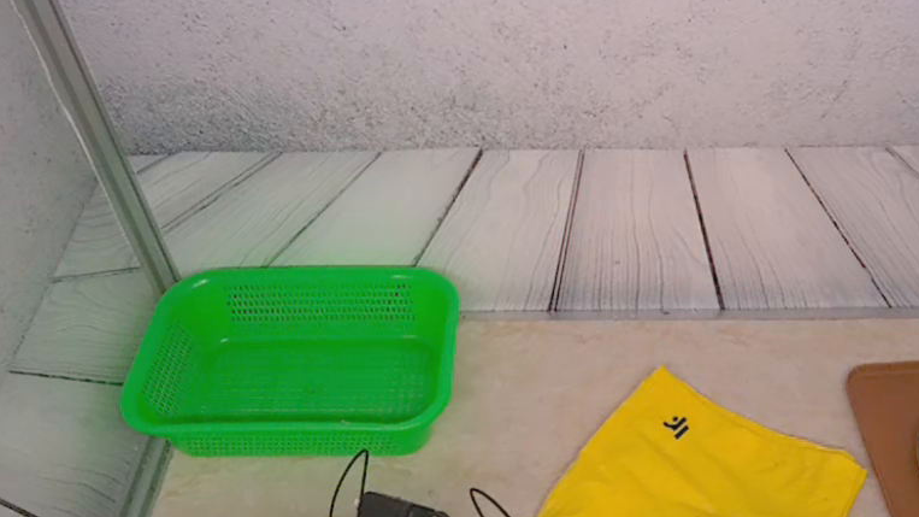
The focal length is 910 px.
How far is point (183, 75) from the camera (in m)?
1.007
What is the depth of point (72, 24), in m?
0.953
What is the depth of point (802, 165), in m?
1.100
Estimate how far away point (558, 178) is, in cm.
111.0
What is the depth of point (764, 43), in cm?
98.1
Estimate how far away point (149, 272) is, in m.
1.177
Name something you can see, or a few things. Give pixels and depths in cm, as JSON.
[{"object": "green plastic basket", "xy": [225, 362], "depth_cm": 118.0}]
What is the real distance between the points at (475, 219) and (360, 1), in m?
0.300
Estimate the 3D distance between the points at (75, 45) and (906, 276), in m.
1.037
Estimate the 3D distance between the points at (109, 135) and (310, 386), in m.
0.366
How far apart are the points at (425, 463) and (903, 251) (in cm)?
68.0
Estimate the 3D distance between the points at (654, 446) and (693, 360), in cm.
16.9
